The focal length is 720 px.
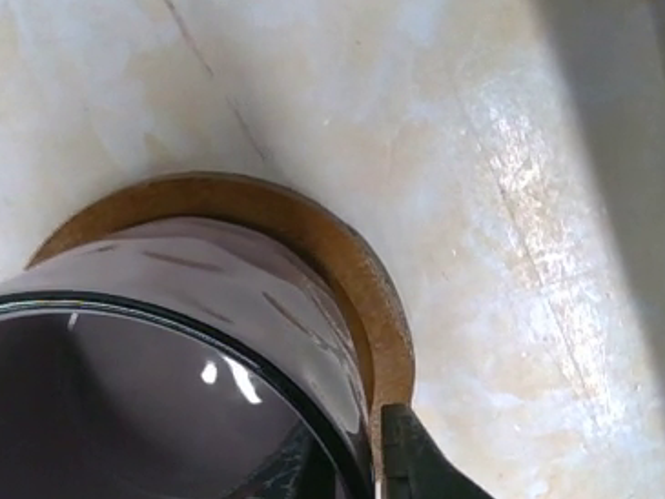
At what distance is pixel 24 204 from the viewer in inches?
7.60

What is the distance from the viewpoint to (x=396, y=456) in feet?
0.349

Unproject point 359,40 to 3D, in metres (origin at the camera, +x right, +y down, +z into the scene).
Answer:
(0.007, -0.051, 0.182)

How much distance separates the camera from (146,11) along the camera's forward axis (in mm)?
182

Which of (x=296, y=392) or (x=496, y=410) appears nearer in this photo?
(x=296, y=392)

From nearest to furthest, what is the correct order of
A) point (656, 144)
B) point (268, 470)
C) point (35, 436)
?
point (268, 470) → point (35, 436) → point (656, 144)

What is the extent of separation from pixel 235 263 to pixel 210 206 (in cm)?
3.8

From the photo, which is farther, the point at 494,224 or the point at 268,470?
the point at 494,224

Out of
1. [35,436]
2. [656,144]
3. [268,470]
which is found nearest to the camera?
[268,470]

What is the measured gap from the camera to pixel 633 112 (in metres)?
0.183

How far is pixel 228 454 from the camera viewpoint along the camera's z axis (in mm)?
191

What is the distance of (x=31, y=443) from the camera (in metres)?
0.162

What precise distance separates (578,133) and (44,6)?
0.136 metres

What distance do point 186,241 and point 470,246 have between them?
3.09 inches

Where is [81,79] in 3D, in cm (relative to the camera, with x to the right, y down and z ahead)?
(-6.2, -4.2, 18.6)

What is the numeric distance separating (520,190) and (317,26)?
0.217 feet

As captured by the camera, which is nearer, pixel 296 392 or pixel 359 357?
pixel 296 392

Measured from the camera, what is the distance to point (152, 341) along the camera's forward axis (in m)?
0.188

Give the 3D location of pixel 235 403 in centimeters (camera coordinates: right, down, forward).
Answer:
(-2.6, 4.2, 19.3)

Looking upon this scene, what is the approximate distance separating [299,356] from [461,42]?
0.329 feet

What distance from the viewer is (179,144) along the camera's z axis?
188 mm

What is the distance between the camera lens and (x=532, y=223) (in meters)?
0.190

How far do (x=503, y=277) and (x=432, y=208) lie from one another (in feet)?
0.091
